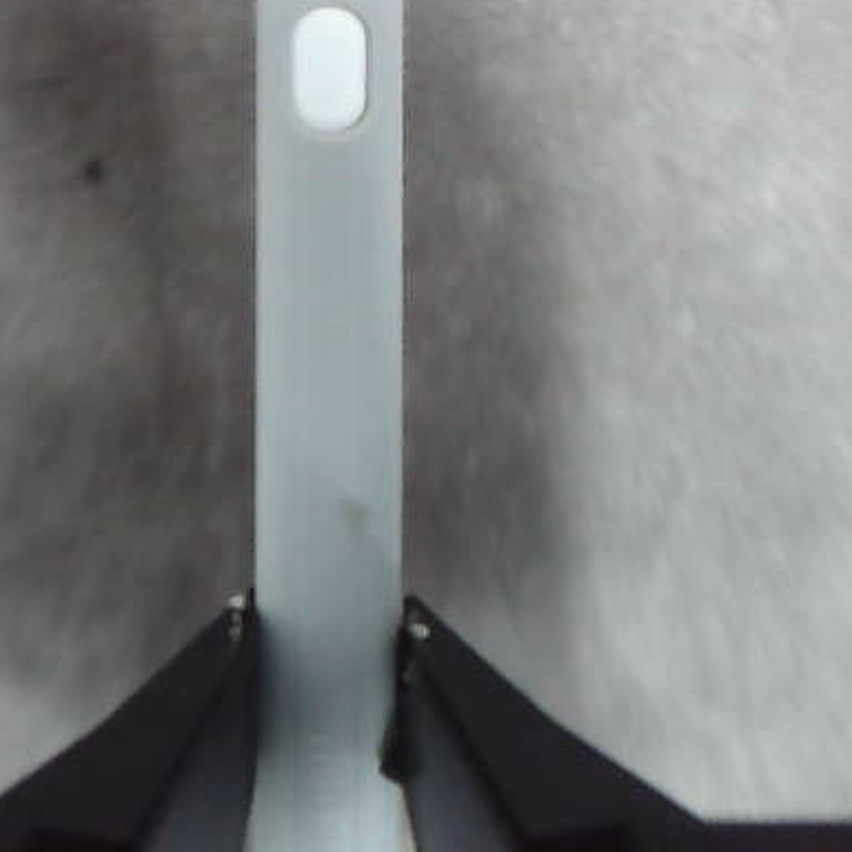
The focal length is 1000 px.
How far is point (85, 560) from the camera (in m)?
0.158
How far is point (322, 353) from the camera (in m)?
0.118
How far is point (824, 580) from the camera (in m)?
0.174
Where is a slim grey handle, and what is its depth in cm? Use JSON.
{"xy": [329, 338], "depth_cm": 11.8}
